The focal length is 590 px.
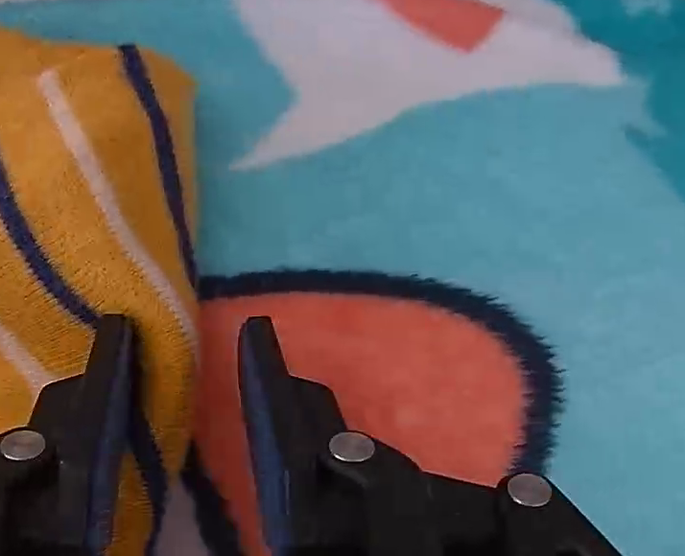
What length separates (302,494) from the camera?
0.076 meters

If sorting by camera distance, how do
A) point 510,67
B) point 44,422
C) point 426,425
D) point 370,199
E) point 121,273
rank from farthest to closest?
point 510,67 > point 370,199 > point 426,425 > point 121,273 > point 44,422

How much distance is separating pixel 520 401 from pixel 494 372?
0.035 ft

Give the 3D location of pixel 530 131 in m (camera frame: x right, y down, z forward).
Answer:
(0.066, -0.046, 0.190)

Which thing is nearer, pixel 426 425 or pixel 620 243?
pixel 426 425

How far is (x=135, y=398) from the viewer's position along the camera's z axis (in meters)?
0.104

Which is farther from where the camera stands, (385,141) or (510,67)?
(510,67)

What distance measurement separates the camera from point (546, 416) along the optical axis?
14.6 cm

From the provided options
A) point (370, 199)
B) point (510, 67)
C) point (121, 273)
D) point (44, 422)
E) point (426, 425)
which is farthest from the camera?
point (510, 67)

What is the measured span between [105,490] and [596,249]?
15.3 centimetres

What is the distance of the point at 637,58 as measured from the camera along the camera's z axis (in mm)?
235

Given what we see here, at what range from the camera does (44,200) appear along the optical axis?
0.116 metres

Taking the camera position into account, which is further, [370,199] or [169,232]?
[370,199]

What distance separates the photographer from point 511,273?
16.4 cm

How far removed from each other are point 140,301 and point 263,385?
3.5cm

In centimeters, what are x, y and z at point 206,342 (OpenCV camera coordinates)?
(-3.4, 1.7, 14.5)

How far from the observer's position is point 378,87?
0.619ft

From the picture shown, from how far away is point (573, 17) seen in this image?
0.236m

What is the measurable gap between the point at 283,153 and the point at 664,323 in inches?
5.24

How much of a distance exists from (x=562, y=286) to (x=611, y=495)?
2.41 inches

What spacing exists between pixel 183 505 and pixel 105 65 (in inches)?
4.32

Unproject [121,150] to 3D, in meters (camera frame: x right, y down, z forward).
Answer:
(-0.050, -0.029, 0.125)

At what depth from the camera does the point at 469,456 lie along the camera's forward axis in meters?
0.141
